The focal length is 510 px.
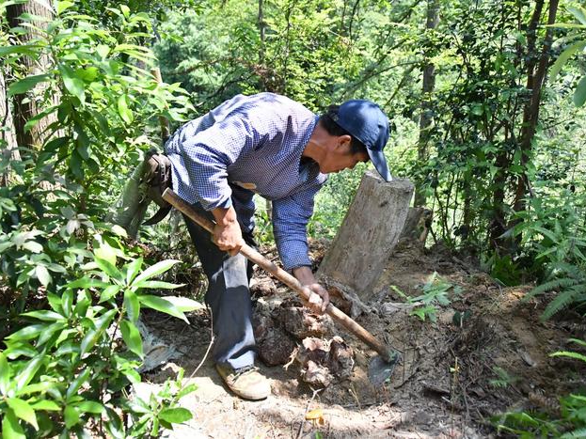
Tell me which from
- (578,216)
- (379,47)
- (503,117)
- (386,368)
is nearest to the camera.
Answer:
(386,368)

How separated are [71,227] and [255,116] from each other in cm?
125

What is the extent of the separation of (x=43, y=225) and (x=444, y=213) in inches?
165

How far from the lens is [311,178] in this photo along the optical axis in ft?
11.7

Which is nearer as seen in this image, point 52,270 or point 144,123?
point 52,270

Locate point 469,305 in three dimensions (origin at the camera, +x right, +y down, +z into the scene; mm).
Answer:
(1330, 651, 3786)

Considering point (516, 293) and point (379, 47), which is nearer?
point (516, 293)

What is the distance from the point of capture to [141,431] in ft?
7.15

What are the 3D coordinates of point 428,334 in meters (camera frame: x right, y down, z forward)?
(0.94, 0.80, 3.52)

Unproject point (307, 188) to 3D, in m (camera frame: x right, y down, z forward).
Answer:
(0.10, -0.22, 3.65)

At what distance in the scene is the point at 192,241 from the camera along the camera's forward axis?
12.7ft

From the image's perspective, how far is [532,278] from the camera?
427 centimetres

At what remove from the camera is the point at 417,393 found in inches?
125

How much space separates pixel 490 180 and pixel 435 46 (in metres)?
1.46

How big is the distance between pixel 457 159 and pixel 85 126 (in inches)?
131

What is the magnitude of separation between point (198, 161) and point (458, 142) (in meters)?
3.19

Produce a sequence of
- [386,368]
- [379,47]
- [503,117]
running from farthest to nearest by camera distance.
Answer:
[379,47]
[503,117]
[386,368]

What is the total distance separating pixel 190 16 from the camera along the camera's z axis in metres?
14.6

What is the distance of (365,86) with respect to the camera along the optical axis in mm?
10249

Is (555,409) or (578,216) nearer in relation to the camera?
(555,409)

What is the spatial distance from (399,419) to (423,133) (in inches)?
143

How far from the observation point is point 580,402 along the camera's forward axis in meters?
2.52

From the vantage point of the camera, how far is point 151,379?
10.8ft
